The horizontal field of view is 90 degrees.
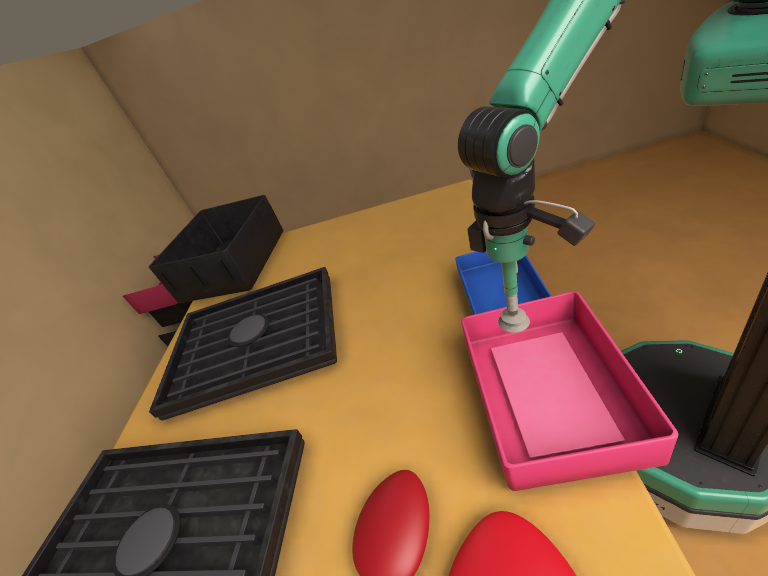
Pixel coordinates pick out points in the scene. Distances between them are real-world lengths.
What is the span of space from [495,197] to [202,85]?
2774 mm

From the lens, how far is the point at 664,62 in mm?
2566

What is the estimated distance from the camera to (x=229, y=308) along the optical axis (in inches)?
49.70

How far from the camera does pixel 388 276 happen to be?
1.23m

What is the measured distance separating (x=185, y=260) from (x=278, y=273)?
31.5cm

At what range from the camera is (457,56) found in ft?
8.17

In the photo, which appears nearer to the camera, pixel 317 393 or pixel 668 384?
pixel 317 393

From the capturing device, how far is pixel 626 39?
2475mm

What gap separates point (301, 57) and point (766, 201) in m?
2.83

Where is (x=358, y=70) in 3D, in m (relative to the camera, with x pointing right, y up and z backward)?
(-0.167, 1.425, -2.516)

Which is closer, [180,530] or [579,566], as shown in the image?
[579,566]

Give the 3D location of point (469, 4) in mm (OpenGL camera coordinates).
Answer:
(518, 1717, -2326)

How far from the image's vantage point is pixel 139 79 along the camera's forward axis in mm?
2492

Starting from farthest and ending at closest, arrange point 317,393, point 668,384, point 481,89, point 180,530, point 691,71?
point 481,89 > point 668,384 > point 317,393 > point 180,530 > point 691,71

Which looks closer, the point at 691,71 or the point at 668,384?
the point at 691,71

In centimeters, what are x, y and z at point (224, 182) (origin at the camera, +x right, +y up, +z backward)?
(-122.1, 80.8, -294.0)

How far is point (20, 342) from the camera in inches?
64.13

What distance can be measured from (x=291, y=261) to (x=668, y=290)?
1.76 metres

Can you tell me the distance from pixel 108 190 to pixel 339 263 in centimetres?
183.2

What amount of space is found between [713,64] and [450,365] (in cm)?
67.8

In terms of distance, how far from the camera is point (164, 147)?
2.76 m

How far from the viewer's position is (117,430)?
1.97m

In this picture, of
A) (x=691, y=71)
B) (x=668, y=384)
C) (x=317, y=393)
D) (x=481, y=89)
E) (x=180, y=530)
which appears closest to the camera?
(x=691, y=71)
